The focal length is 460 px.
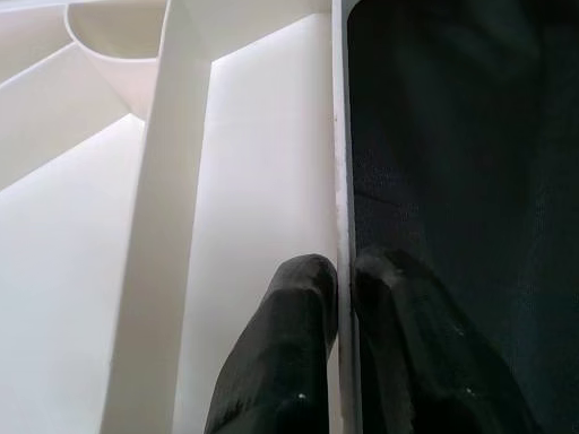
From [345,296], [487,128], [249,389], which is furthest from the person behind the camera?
[487,128]

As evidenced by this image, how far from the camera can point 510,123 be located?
18.7 centimetres

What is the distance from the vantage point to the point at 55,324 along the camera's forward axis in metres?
0.17

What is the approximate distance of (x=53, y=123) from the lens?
7.84 inches

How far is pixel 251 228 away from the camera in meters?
0.17

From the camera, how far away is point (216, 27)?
0.20 metres

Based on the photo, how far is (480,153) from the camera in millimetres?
183

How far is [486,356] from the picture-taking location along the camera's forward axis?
62 mm

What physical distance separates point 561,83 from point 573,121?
21 millimetres

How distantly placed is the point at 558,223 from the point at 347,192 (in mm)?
102

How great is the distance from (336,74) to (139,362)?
10.3cm

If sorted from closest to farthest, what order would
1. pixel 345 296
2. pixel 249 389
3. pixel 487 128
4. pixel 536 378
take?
pixel 249 389 → pixel 345 296 → pixel 536 378 → pixel 487 128

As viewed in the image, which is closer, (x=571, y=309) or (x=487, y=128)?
(x=571, y=309)

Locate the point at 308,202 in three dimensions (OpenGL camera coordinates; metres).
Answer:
(0.006, 0.005, -0.162)

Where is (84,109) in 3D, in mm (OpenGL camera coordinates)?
(-88, 46, -199)

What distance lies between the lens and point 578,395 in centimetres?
14.0

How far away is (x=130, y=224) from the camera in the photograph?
0.476 feet

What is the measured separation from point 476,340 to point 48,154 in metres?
0.20

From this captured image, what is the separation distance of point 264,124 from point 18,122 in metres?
0.10

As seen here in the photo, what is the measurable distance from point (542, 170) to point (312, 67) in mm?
99

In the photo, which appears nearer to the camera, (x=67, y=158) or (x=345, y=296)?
(x=345, y=296)

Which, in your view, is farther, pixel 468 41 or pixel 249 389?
pixel 468 41

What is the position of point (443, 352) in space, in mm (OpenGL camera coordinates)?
(21, -18, -61)
